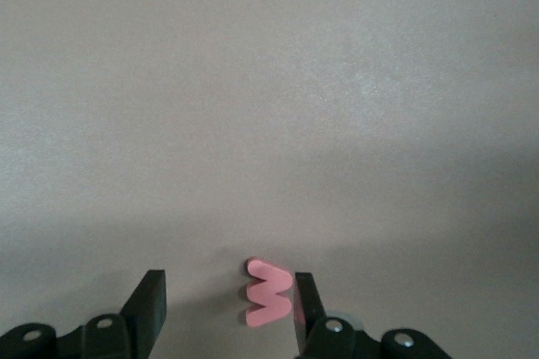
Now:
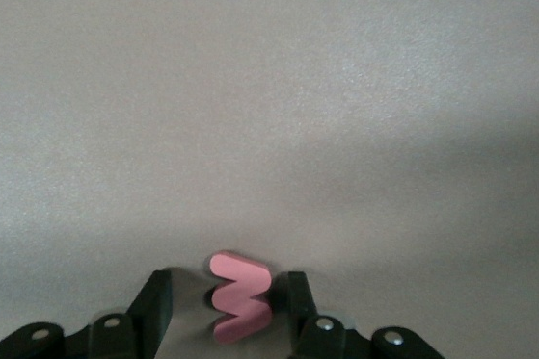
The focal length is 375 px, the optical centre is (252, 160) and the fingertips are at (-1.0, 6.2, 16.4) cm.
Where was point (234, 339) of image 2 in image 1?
[262, 324]
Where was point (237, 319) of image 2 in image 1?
[265, 309]
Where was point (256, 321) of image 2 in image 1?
[280, 312]
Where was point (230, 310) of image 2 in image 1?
[260, 302]
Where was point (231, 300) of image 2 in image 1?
[260, 294]
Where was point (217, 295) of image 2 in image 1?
[250, 290]
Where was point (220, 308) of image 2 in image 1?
[252, 300]
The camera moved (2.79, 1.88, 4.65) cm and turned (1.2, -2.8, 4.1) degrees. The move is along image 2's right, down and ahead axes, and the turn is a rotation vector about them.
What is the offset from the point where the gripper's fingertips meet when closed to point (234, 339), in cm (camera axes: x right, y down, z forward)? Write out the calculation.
Match in image 1: (262, 324)
Lens distortion: small
Without the rotation = (262, 324) rotated by (-1.2, 2.8, -4.1) degrees = (293, 332)
Disparity in x = 293 − 234 = 59 px
Pixels from centre = 293 − 252 = 41 px
Depth = (focal length × move right − pixels from centre × move ahead) / disparity = (375 × 2.79 − 41 × 4.65) / 59 = (1046.25 − 190.65) / 59 = 855.6 / 59 = 14.5 cm
Right of the camera = (x − centre x) × depth / focal length = (234 − 252) × 14.5 / 375 = -0.7 cm
Down from the camera = (y − centre y) × depth / focal length = (339 − 160) × 14.5 / 375 = 6.9 cm
From the fingertips = (right, down, depth) − fingertips = (-0.7, 6.9, 14.5) − (-1.0, 6.2, 16.4) = (0.3, 0.7, -1.9) cm
Between the fingers? yes
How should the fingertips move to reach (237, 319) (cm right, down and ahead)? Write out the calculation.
Match in image 1: (265, 309)
Lens distortion: small
Without the rotation = (265, 309) rotated by (-1.2, 2.8, -4.1) degrees = (295, 317)
Disparity in x = 295 − 237 = 58 px
Pixels from centre = 295 − 252 = 43 px
Depth = (focal length × move right − pixels from centre × move ahead) / disparity = (375 × 2.79 − 43 × 4.65) / 58 = (1046.25 − 199.95) / 58 = 846.3 / 58 = 14.6 cm
Right of the camera = (x − centre x) × depth / focal length = (237 − 252) × 14.6 / 375 = -0.6 cm
Down from the camera = (y − centre y) × depth / focal length = (319 − 160) × 14.6 / 375 = 6.2 cm
From the fingertips = (right, down, depth) − fingertips = (-0.6, 6.2, 14.6) − (-1.0, 6.2, 16.4) = (0.4, 0.0, -1.8) cm
Between the fingers? yes
